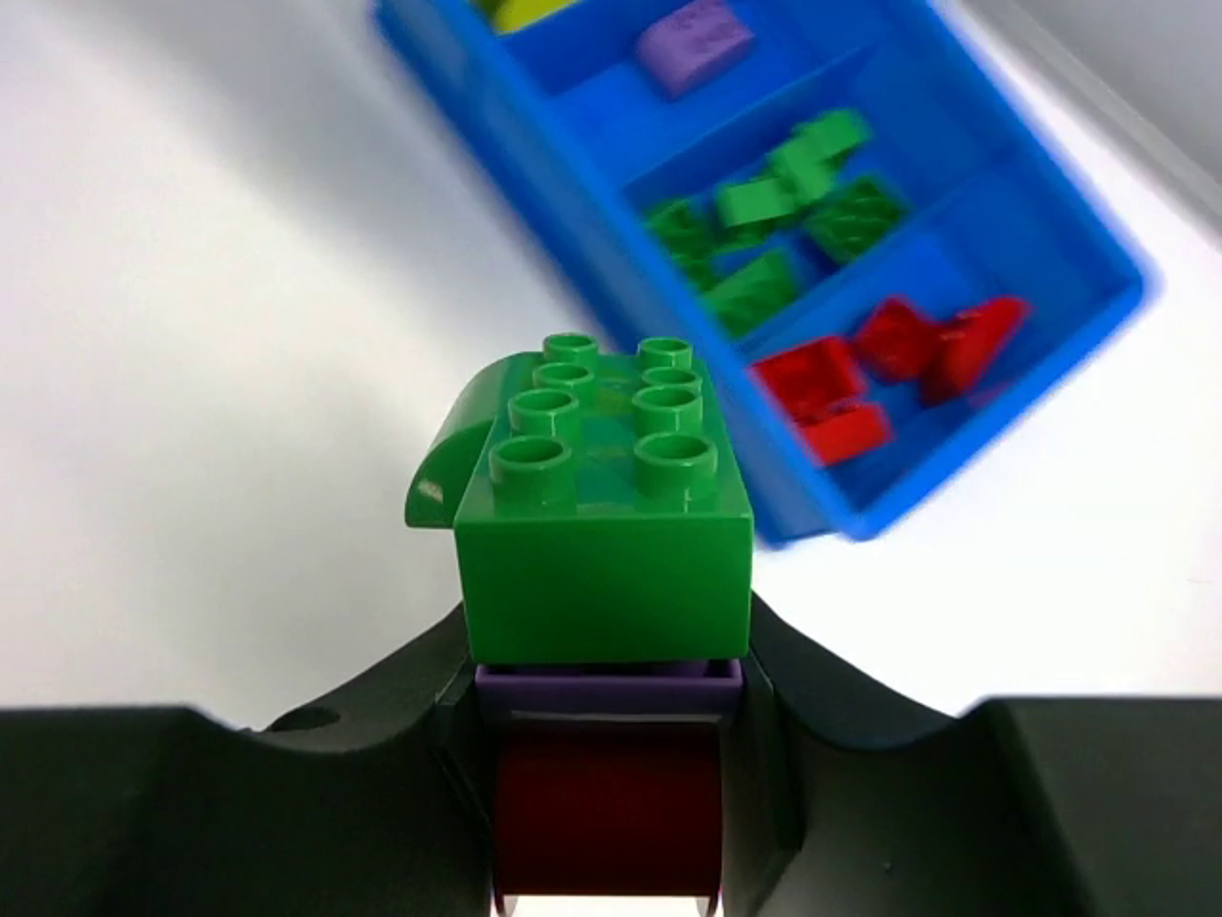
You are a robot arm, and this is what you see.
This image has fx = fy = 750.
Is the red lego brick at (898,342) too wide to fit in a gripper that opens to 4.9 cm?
Nope.
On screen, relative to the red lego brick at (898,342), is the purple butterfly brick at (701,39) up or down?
Up.
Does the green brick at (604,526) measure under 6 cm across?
Yep.
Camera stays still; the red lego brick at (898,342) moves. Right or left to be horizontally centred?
Left.
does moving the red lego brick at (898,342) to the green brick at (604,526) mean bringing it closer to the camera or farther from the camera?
Closer.
